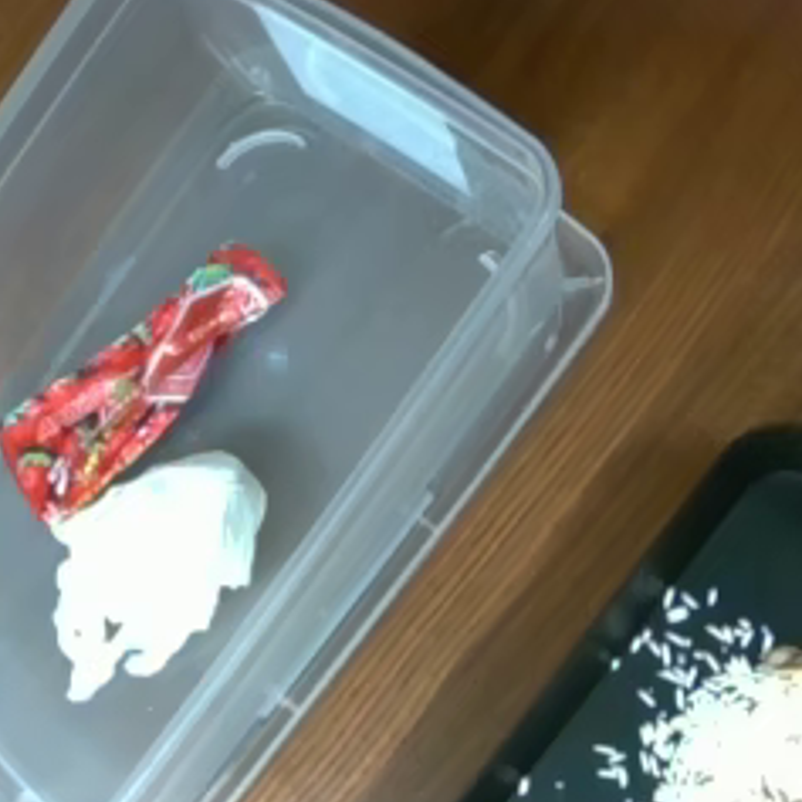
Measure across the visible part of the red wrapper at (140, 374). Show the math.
Real size ~ 13.3 cm
Endpoints: (20, 485), (264, 261)
Apparent size = sqrt((264 - 20)**2 + (485 - 261)**2) = 331 px
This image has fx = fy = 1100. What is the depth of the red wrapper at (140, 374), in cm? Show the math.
Distance from the camera = focal length * real size / apparent size = 1100 * 13.3 / 331 = 44.2 cm
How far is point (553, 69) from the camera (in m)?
0.412
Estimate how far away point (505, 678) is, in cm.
38.3
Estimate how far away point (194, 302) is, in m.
0.432
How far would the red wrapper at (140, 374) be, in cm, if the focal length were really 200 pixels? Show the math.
Distance from the camera = focal length * real size / apparent size = 200 * 13.3 / 331 = 8.0 cm
